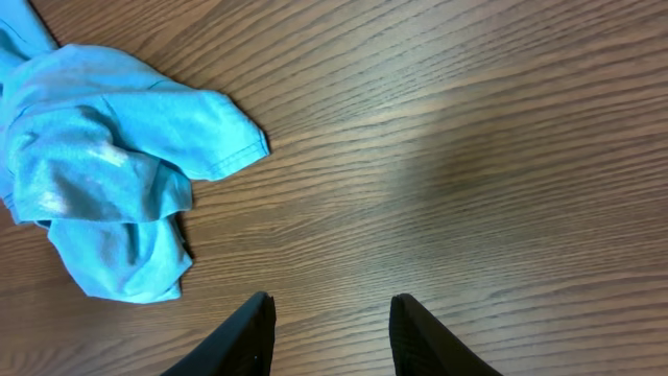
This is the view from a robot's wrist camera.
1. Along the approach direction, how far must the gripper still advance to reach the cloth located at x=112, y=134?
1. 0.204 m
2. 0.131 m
1. 0.204 m
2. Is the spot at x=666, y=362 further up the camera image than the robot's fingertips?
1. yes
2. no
2. no
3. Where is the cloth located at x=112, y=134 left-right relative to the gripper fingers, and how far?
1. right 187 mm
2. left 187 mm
2. left 187 mm
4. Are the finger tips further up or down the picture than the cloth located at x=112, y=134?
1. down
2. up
1. down
